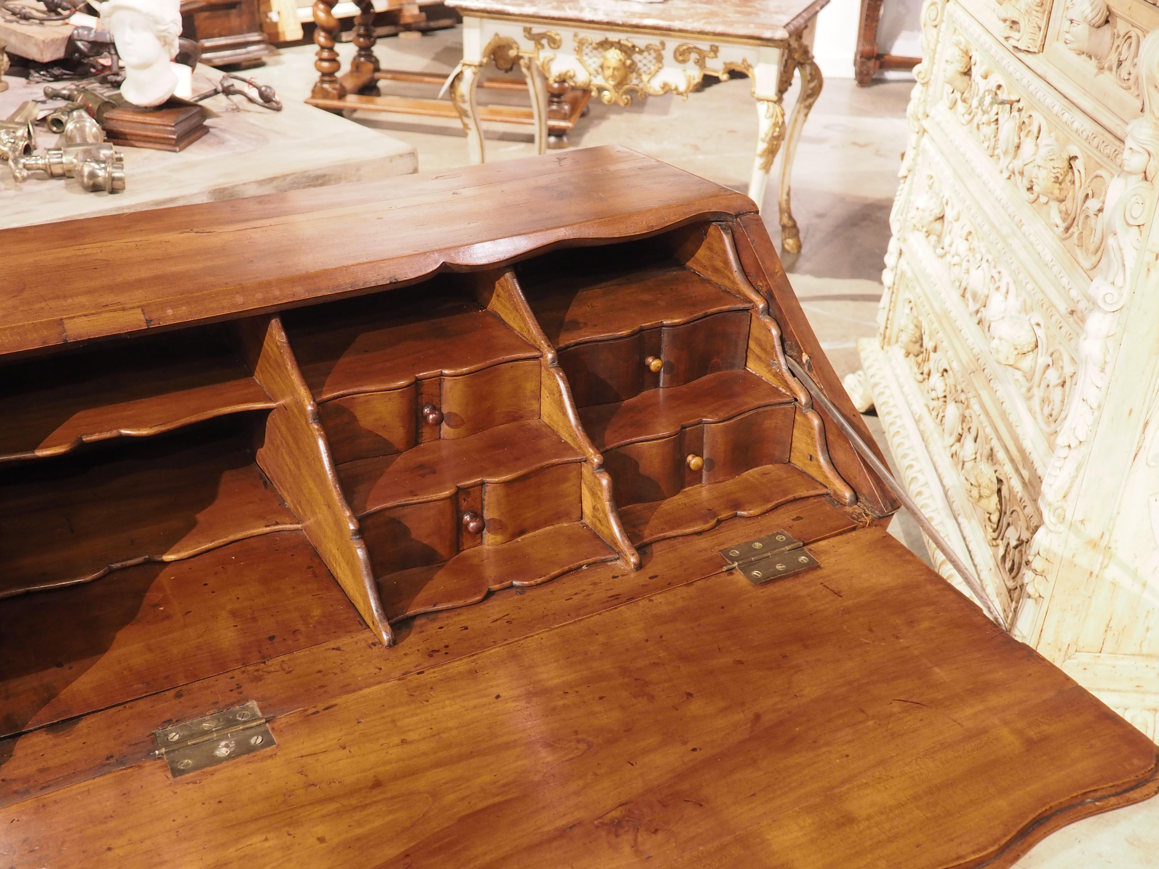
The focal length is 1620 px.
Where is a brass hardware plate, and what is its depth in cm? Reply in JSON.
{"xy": [213, 739], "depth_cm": 111.8}
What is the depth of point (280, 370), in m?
1.224
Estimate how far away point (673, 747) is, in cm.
112.5
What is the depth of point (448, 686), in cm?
116.6
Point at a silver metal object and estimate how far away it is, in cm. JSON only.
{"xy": [898, 490], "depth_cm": 132.0}
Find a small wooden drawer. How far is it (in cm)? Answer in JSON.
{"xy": [699, 455], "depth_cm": 138.4}
